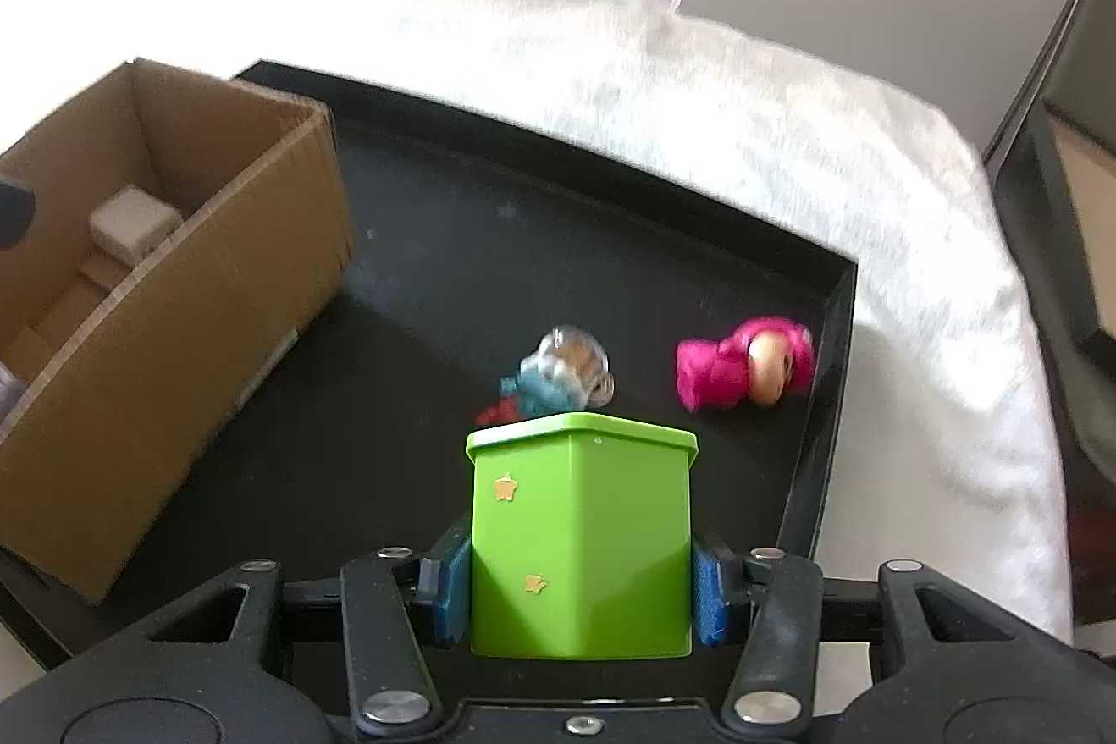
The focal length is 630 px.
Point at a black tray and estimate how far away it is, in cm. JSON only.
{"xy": [493, 234], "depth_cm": 30.8}
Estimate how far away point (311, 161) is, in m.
0.201
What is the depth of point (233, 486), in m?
0.210
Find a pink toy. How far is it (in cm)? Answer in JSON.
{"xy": [766, 355], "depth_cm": 25.1}
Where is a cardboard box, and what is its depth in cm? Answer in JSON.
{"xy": [154, 360], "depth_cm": 16.0}
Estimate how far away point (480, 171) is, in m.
0.336
